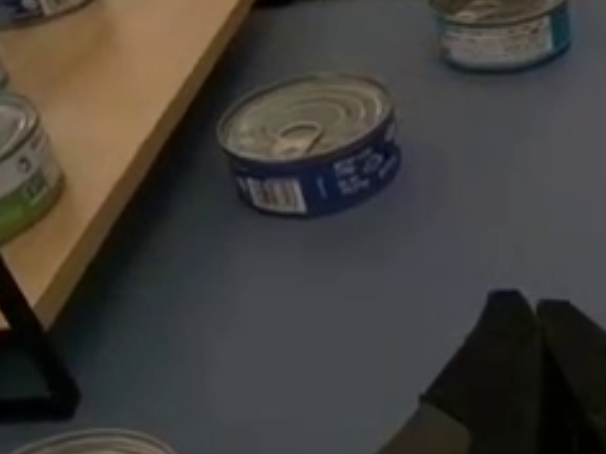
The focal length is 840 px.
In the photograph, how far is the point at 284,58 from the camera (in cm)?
55.4

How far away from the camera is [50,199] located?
362mm

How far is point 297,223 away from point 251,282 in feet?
0.14

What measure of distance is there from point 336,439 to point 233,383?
2.04 inches

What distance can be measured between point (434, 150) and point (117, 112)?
0.16 m

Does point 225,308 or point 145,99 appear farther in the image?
point 145,99

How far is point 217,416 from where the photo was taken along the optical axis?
308 mm

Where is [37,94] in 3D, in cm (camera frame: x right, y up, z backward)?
(-13.6, 7.0, -47.1)

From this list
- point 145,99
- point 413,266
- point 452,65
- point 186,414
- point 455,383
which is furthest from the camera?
point 452,65

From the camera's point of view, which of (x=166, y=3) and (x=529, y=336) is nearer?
(x=529, y=336)

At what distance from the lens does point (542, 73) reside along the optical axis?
18.13 inches

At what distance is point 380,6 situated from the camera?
1.947 feet

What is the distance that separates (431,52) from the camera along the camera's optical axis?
51.3 centimetres

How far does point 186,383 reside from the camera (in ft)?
1.07

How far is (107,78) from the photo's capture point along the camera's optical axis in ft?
1.54

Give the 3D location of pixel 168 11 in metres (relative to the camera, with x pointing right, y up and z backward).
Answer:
(-0.080, 0.134, -0.540)

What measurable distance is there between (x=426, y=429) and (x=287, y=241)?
1.039 feet

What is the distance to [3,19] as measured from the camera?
55.9cm

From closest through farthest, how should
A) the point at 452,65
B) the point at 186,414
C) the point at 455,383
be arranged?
the point at 455,383
the point at 186,414
the point at 452,65

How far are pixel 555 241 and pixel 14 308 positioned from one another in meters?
0.20

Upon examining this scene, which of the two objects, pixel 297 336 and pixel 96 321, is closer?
pixel 297 336

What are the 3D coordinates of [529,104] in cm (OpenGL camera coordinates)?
(12.2, 6.6, -43.6)

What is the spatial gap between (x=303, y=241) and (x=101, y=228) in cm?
8.4
